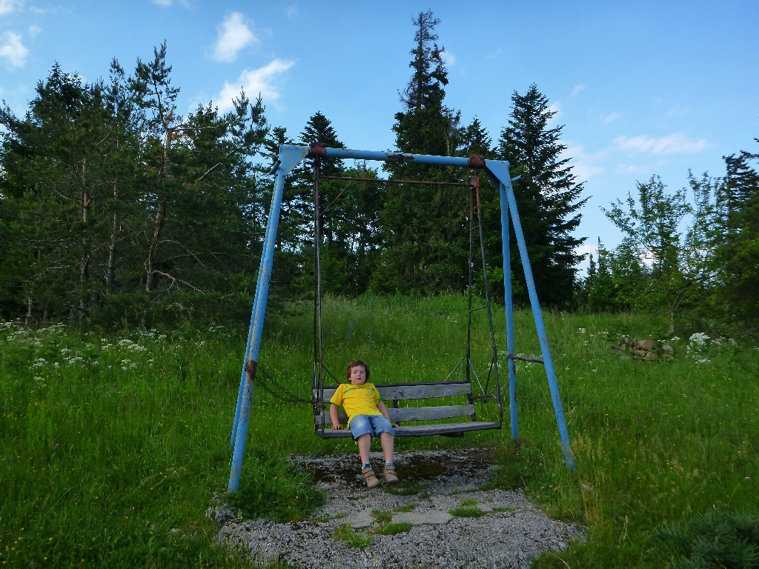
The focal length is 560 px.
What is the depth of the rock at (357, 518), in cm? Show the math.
Endpoints: (344, 522), (371, 510)
Real size ≈ 19.4 cm
Apparent size = √((371 - 344)² + (522 - 510)²) = 30 px
Distance from the camera = focal length · real size / apparent size = 560 · 19.4 / 30 = 362.1 cm
